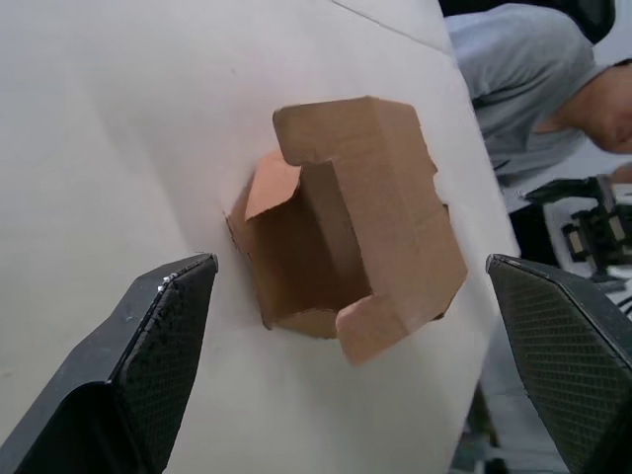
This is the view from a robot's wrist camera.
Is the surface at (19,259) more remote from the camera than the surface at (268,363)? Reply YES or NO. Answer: NO.
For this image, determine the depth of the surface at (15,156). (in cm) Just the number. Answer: 10.6
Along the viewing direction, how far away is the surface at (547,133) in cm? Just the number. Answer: 92.8
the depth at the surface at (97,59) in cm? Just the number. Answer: 13.5
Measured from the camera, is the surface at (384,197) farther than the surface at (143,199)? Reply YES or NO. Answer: YES.
